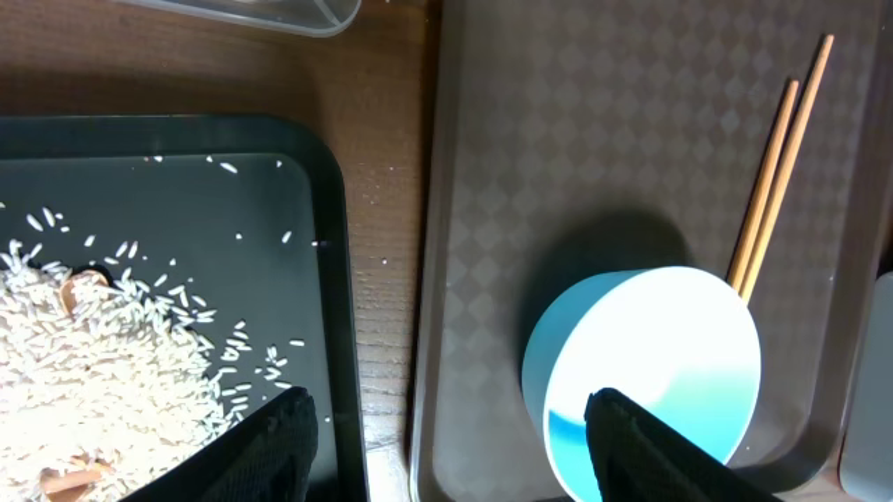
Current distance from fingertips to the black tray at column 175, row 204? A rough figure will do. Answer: The gap is 14 centimetres.
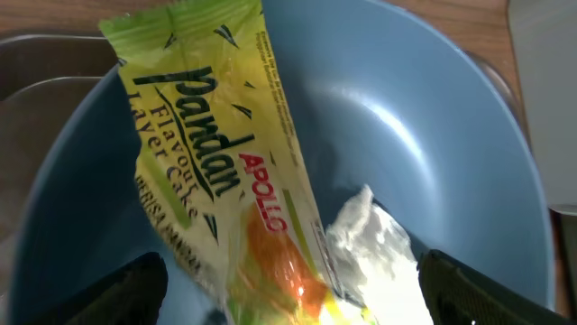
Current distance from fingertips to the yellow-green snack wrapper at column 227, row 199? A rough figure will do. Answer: The gap is 3 centimetres.
